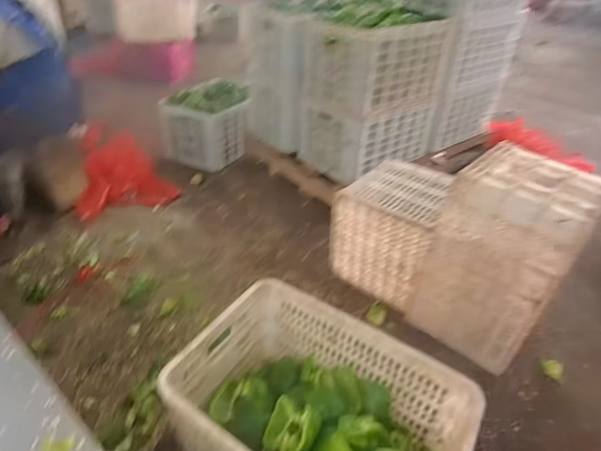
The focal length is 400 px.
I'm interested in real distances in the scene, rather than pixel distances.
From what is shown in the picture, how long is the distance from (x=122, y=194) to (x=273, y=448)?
47.78 inches

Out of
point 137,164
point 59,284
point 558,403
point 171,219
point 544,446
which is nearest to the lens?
point 544,446

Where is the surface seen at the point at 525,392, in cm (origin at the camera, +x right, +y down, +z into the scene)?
(58.3, 43.3, 106.3)

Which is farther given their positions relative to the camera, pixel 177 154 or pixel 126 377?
pixel 177 154

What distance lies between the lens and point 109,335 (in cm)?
111.6

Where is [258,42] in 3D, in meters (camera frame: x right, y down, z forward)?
(-0.177, -0.755, 1.653)

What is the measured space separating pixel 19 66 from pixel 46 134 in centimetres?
25.2

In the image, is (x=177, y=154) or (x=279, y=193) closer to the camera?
(x=279, y=193)

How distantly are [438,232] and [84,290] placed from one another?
1.060m

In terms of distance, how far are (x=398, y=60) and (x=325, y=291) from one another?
838 millimetres

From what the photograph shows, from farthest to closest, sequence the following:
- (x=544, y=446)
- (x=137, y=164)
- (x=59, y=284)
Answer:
(x=137, y=164)
(x=59, y=284)
(x=544, y=446)

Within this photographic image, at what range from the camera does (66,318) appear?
3.737 ft

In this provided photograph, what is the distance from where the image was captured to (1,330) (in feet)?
2.162

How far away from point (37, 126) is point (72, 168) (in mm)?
203

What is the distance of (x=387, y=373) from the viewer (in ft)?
2.824

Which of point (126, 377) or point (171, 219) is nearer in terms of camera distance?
point (126, 377)

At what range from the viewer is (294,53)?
5.101 ft

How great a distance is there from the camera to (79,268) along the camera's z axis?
1.298 meters

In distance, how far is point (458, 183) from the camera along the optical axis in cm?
97.7

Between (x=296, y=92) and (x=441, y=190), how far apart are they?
73.4 centimetres

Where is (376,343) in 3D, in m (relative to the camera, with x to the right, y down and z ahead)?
(0.161, 0.250, 0.854)

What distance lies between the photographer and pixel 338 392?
2.960 ft

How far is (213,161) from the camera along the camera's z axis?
6.158 ft
